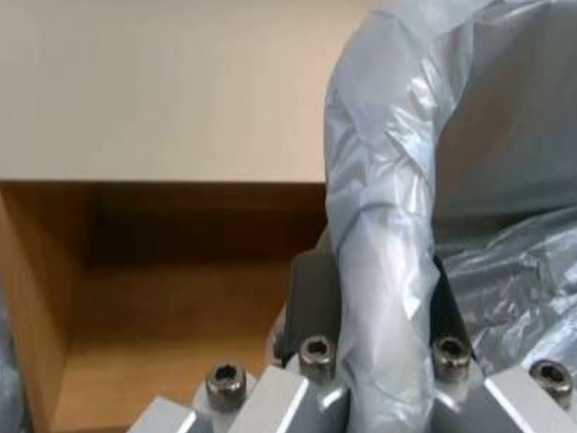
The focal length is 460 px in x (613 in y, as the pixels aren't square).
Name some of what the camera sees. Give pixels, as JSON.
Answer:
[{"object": "bag", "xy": [382, 271]}]

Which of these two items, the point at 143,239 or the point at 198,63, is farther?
the point at 143,239

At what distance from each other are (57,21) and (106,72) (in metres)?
0.034

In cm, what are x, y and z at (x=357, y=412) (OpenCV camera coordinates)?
(1.4, 3.1, 9.4)

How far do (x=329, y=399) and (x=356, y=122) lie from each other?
50 mm

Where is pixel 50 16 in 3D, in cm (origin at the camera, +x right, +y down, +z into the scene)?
(-14.3, -9.1, 28.7)

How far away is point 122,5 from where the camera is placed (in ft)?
0.954

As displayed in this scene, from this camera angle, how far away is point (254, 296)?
590 mm

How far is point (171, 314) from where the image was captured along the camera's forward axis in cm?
55.2

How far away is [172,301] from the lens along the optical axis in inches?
22.31

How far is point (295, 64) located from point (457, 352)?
0.249 metres

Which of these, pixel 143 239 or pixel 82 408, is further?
pixel 143 239

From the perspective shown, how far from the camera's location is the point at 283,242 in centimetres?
67.3

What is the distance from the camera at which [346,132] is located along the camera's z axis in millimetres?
113

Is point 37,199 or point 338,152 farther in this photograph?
point 37,199

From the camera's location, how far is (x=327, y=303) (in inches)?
4.64

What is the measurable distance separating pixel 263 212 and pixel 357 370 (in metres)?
0.629

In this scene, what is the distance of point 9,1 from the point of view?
0.918 feet
